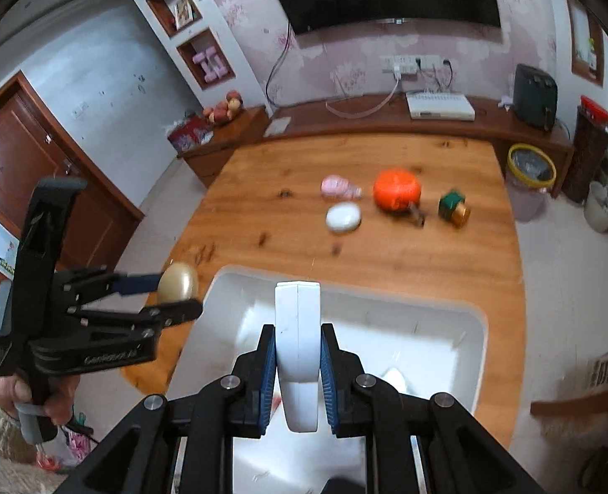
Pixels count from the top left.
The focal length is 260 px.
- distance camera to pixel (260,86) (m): 1.37
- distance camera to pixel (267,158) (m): 0.60
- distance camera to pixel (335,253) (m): 0.38
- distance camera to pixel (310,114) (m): 1.32
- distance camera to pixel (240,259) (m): 0.43
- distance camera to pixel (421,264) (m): 0.33
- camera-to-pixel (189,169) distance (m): 2.26
